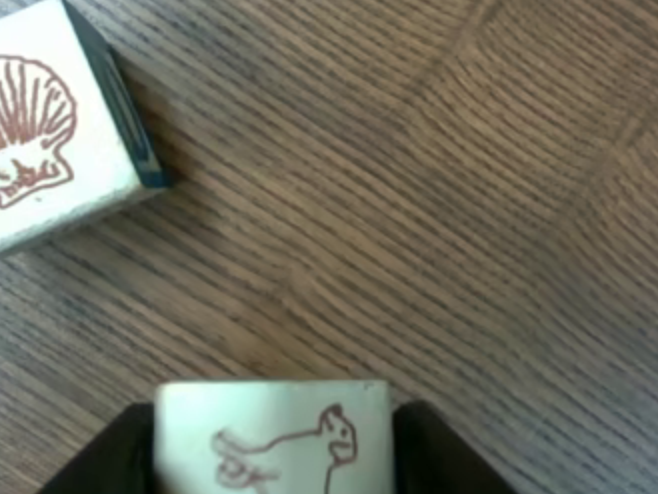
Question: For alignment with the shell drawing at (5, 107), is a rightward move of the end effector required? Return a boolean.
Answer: false

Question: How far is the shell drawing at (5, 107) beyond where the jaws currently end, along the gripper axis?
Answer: That'd be 0.6 in.

